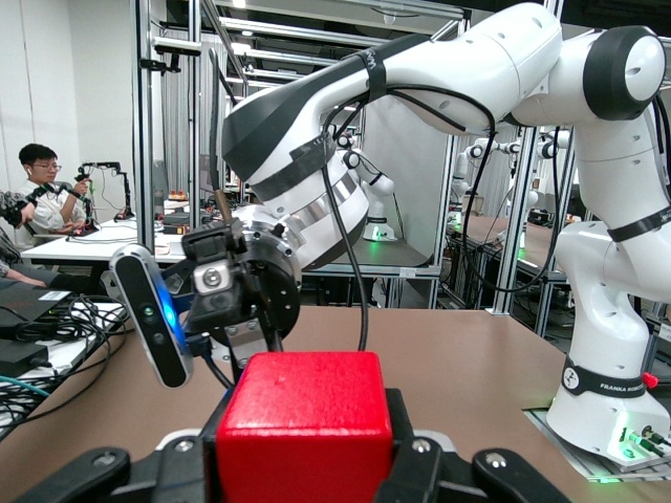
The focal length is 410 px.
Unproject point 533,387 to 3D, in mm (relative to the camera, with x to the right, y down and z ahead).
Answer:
(445, 301, 924)

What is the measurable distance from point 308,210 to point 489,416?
24.88 inches

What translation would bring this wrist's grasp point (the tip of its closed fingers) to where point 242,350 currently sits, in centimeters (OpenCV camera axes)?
(-6.9, 1.6, 17.2)

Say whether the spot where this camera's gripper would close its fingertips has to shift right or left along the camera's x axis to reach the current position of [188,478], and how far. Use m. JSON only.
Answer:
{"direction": "left", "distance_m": 0.026}

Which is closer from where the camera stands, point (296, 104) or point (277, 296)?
point (277, 296)

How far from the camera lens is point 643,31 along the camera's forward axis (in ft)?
1.46

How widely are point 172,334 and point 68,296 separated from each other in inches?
40.43

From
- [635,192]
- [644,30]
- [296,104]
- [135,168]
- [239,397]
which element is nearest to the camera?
[239,397]

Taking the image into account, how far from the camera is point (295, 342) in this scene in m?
1.08

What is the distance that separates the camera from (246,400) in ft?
0.44

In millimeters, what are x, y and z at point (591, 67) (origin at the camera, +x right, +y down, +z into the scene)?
(287, -214, 457)

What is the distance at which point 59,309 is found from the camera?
1068mm

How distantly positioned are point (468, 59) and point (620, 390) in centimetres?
62.5

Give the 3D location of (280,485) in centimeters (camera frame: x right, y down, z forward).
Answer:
(-1.8, 7.0, 12.3)

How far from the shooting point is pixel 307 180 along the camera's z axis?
39.8cm

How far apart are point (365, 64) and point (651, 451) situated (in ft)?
2.61

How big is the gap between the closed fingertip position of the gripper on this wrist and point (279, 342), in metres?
0.19

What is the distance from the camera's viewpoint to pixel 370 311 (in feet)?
4.39

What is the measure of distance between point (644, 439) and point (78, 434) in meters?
0.97

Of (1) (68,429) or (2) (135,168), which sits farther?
(2) (135,168)

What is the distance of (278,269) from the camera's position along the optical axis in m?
0.34

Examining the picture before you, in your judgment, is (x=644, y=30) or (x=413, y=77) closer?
(x=413, y=77)

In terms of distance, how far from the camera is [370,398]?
13.5cm

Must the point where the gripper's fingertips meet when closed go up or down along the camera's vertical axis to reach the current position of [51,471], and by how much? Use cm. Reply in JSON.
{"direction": "down", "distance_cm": 25.3}

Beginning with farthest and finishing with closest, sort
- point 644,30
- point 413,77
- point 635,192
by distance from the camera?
point 635,192, point 644,30, point 413,77

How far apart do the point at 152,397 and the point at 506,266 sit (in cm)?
122.2

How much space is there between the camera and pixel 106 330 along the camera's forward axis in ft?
3.46
